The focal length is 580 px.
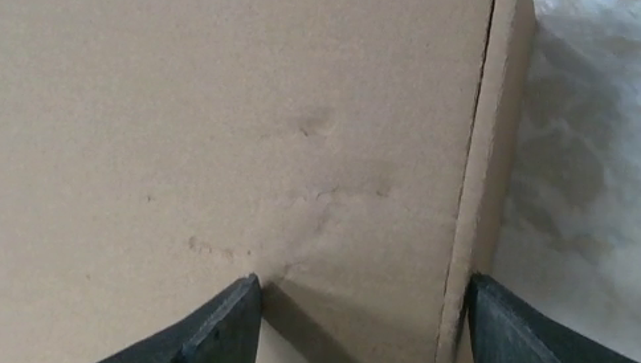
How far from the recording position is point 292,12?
146 mm

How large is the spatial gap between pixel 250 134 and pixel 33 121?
0.08 m

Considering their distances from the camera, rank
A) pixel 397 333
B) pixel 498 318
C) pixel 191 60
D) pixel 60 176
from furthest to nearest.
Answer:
pixel 60 176
pixel 191 60
pixel 397 333
pixel 498 318

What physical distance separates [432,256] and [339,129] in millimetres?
38

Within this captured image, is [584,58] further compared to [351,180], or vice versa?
[584,58]

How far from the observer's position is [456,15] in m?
0.13

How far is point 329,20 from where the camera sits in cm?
14.2

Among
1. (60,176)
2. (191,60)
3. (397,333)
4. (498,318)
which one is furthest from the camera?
(60,176)

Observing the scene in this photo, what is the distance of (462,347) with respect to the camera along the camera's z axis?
0.14 meters

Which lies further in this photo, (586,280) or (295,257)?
(586,280)

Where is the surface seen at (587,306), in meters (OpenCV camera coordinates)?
(0.082, 0.038, 0.170)

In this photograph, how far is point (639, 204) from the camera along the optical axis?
0.16m

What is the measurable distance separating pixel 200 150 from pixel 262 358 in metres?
0.06

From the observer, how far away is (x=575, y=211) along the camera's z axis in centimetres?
17.1

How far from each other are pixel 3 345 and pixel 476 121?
16.3cm

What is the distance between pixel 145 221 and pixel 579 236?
129 millimetres

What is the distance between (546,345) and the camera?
0.297ft

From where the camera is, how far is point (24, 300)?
187mm

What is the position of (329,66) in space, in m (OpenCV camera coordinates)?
(0.002, -0.028, 0.142)

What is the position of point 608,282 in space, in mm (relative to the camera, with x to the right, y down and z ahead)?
(87, 31, 166)

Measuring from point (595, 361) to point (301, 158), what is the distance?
8.5 cm

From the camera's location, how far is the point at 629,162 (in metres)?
0.16

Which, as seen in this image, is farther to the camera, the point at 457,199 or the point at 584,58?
the point at 584,58
